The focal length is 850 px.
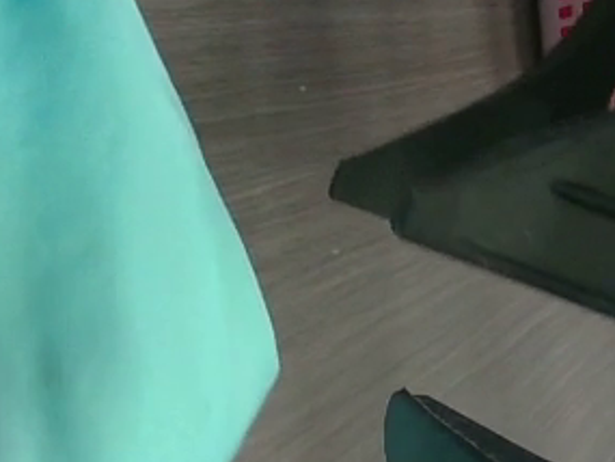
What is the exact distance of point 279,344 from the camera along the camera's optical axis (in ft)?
0.998

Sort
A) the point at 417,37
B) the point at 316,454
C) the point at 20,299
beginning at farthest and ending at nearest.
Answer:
the point at 417,37
the point at 316,454
the point at 20,299

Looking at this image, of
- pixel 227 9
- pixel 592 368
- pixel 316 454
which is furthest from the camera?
pixel 592 368

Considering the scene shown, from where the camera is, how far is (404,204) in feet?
0.673

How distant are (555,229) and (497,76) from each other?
0.279 m

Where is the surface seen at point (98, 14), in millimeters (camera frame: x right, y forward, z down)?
(-47, 191, -49)

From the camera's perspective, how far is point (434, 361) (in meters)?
0.404

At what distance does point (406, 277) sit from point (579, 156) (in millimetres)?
183

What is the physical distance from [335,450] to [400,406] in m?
0.200

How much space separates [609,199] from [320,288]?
14.1 cm

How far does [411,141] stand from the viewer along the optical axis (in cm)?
28.2

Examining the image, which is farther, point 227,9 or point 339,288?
point 339,288

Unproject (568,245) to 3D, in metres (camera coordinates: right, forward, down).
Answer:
(0.060, 0.208, 0.004)

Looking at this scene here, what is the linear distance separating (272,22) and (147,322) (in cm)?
14.7

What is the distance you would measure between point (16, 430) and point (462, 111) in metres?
0.180

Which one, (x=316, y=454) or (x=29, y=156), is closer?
(x=29, y=156)

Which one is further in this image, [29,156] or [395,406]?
[29,156]

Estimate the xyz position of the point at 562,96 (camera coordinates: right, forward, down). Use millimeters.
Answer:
(79, 287, -42)

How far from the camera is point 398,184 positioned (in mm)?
282

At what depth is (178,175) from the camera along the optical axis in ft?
0.698

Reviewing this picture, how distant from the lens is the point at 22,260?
6.84 inches

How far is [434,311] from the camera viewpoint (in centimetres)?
40.5

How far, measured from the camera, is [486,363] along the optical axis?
17.81 inches
